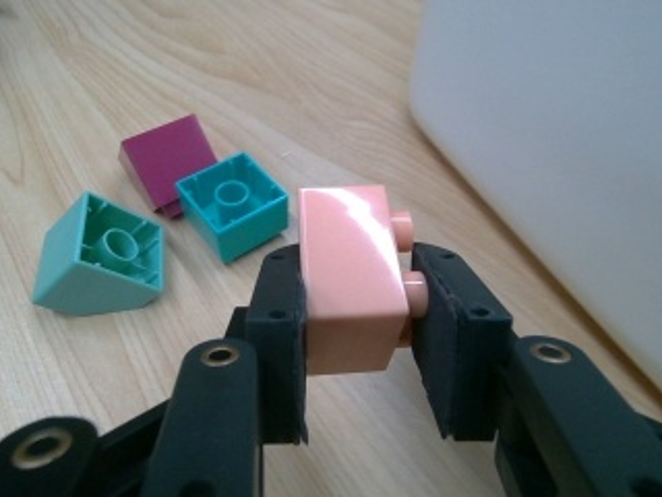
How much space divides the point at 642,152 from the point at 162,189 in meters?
0.160

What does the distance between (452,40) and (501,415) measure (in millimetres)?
150

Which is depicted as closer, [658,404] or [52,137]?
[658,404]

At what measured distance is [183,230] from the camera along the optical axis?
185 mm

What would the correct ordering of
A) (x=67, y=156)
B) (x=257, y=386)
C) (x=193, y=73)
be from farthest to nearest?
(x=193, y=73), (x=67, y=156), (x=257, y=386)

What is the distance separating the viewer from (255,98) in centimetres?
24.4

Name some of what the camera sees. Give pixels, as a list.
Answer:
- pink block (350, 274)

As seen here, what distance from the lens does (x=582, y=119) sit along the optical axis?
135 millimetres

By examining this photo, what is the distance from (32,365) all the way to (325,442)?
10.0 centimetres

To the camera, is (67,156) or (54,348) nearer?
(54,348)

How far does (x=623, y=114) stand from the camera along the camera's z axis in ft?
0.404

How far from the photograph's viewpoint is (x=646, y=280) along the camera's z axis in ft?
0.443

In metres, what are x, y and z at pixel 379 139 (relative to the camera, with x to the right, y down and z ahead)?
(0.025, -0.055, 0.229)

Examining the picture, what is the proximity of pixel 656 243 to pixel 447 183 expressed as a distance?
0.097m

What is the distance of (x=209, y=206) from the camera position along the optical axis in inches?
7.15

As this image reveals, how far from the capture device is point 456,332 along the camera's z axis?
0.247 ft

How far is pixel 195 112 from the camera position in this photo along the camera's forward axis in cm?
23.3

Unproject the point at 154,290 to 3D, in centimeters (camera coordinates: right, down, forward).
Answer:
(-6.2, 1.5, 15.5)
